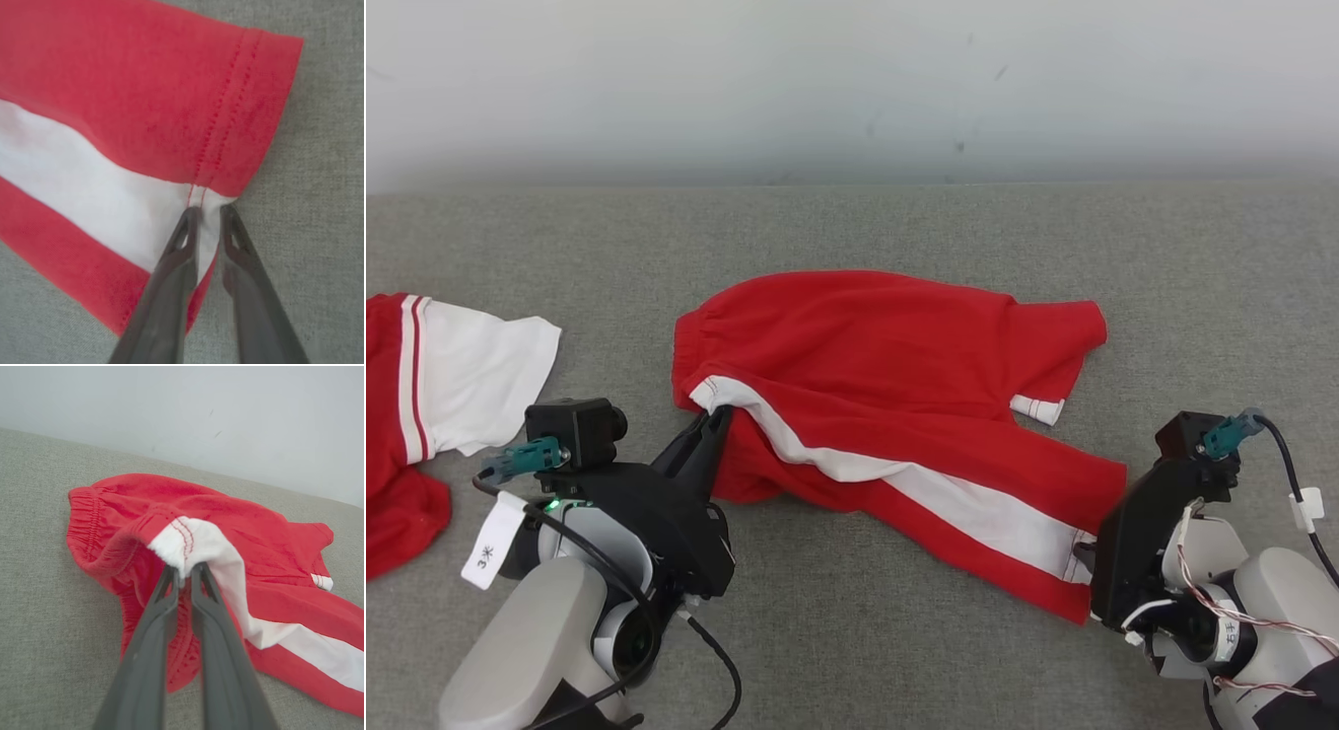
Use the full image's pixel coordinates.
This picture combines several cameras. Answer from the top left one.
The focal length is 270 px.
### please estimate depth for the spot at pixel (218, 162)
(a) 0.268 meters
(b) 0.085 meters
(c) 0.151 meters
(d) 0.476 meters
b

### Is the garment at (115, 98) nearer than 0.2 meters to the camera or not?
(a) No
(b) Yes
b

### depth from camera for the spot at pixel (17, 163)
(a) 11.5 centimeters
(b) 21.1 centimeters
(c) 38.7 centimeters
a

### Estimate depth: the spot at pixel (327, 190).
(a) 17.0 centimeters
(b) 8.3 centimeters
b

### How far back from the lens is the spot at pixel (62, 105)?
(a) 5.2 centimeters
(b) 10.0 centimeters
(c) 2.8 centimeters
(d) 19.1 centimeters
b

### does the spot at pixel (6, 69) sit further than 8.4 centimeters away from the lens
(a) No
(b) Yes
b

